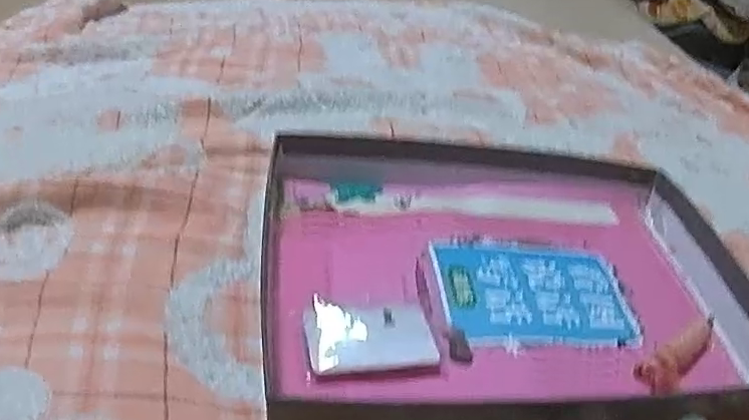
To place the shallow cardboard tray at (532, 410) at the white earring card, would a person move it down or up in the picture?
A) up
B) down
A) up
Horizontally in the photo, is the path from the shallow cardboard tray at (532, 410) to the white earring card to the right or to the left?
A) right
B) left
B) left
